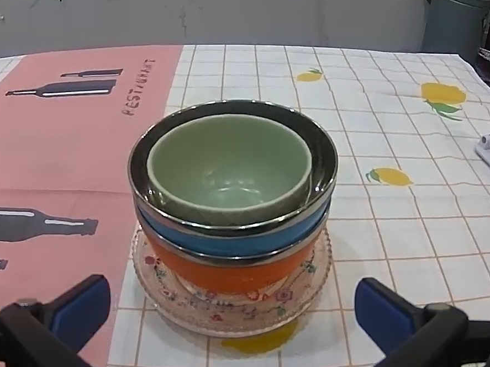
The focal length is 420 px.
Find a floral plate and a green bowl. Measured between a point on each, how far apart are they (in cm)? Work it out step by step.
Floral plate: at (210, 315), depth ≈ 26.7 cm
Green bowl: at (216, 168), depth ≈ 28.3 cm
Offset in the image plane ≈ 9.9 cm
Depth offset = 28.3 − 26.7 = 1.6 cm
Distance = √(offset in the image plane² + depth offset²) = √(9.9² + 1.6²) = 10.0 cm
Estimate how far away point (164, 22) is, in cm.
159.8
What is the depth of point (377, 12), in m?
1.540
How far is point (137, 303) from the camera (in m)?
0.302
